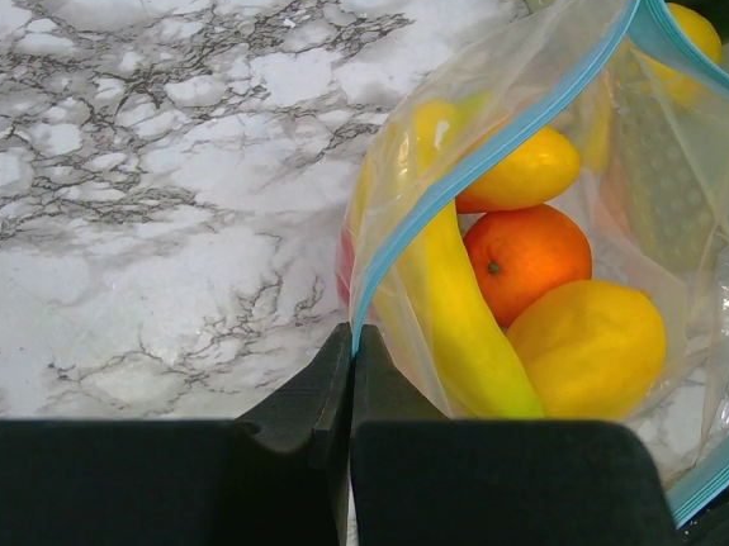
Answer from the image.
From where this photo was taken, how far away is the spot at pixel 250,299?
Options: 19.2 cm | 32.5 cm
32.5 cm
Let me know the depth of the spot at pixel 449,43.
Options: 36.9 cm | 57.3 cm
36.9 cm
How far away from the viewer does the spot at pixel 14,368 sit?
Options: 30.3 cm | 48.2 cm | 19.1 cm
30.3 cm
